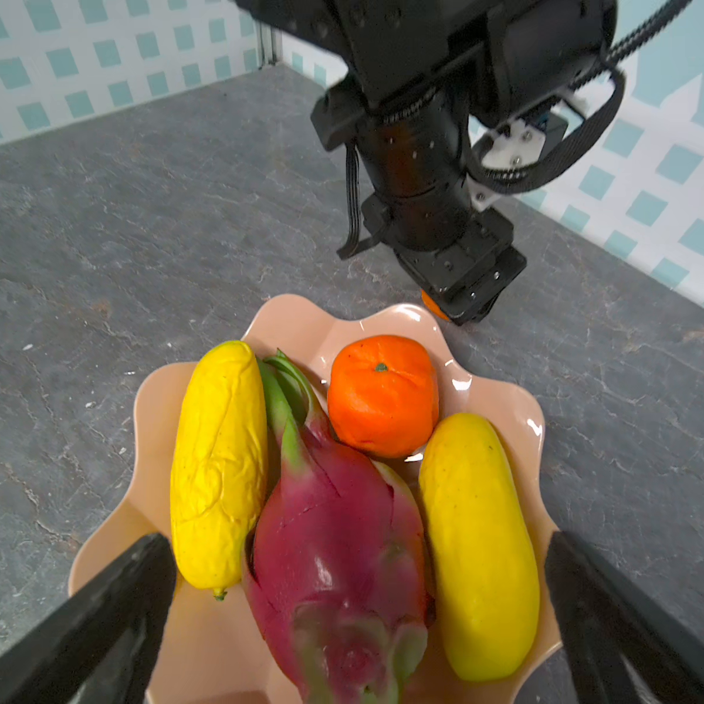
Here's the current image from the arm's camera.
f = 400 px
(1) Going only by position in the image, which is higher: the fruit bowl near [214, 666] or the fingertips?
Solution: the fingertips
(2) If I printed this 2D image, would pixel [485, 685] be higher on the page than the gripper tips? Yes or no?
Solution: no
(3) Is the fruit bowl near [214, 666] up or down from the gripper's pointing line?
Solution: down
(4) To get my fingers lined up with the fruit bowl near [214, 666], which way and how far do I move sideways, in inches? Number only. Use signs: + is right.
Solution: -2.6
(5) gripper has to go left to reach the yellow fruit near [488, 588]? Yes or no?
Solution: no
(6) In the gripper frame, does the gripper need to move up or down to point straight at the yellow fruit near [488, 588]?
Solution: down
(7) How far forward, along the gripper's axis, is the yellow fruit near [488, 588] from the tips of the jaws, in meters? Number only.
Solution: 0.045
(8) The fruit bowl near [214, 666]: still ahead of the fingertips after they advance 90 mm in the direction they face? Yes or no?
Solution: no
